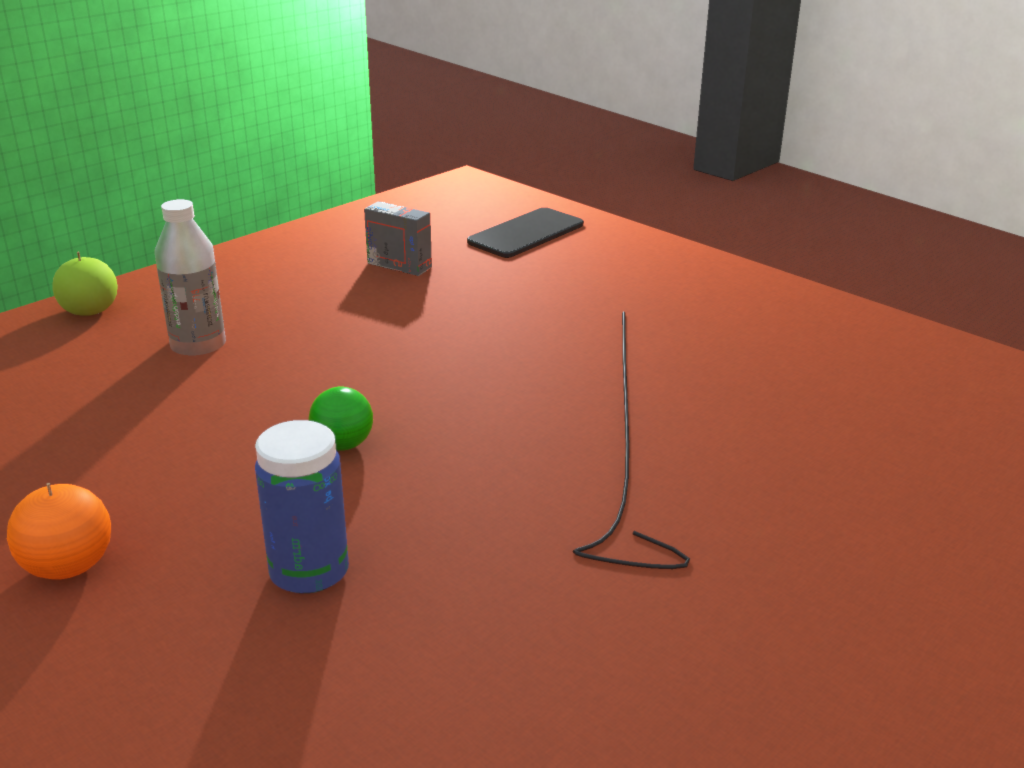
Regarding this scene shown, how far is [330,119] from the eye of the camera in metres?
1.761

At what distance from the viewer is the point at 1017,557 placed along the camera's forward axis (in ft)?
2.829

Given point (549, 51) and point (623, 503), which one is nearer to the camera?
point (623, 503)

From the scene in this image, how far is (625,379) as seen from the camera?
1.097m

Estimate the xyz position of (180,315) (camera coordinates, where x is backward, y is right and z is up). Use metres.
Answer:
(-1.118, -0.340, 0.070)

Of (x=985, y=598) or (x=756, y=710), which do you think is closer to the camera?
(x=756, y=710)

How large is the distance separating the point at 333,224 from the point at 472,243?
0.203 m

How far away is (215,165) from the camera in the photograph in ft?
5.370

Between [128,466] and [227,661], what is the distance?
0.277m

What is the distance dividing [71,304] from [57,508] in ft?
1.480

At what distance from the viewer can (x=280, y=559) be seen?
0.799 metres

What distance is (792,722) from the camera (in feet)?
2.338

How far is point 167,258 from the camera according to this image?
3.571ft

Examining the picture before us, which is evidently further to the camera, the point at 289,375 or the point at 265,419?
the point at 289,375

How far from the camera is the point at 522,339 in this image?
117.8 cm

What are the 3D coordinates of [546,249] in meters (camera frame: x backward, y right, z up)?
(-1.394, 0.044, 0.172)

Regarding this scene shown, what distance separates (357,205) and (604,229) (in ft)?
1.145
